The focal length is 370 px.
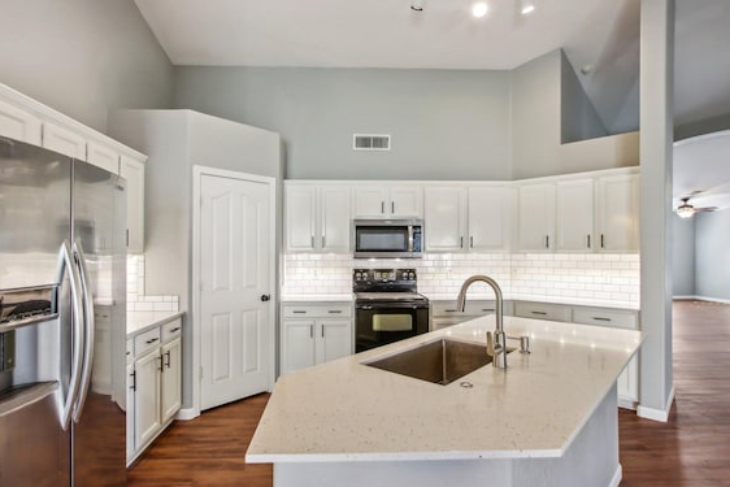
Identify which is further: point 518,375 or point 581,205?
point 581,205

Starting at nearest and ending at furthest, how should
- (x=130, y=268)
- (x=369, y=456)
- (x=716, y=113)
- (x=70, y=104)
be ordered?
(x=369, y=456)
(x=70, y=104)
(x=130, y=268)
(x=716, y=113)

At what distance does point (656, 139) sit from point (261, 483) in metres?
4.06

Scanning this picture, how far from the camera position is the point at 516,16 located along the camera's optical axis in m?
3.76

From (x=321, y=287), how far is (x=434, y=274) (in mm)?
1397

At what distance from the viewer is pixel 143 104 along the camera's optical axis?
357cm

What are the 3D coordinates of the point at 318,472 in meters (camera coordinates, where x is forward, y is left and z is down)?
(1.22, 0.15, 0.75)

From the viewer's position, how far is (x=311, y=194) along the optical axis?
4.23 metres

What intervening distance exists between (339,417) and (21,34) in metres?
2.72

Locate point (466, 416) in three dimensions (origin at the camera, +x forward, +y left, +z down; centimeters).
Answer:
(119, -32, 54)

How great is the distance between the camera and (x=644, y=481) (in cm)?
244

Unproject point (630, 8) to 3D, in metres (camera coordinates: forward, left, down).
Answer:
(3.75, -2.54, -2.26)

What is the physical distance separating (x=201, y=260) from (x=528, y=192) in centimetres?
357

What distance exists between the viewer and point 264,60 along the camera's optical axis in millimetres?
4386

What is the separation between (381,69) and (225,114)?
2.00m

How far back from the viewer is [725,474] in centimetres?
256

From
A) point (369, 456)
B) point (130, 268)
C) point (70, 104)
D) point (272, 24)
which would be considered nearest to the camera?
point (369, 456)

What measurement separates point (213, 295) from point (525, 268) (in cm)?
357

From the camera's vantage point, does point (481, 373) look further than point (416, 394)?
Yes

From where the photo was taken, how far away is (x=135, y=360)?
96.2 inches

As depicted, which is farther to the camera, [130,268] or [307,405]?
[130,268]

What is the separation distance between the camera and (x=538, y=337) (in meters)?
2.20

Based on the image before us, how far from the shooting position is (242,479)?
7.73 ft
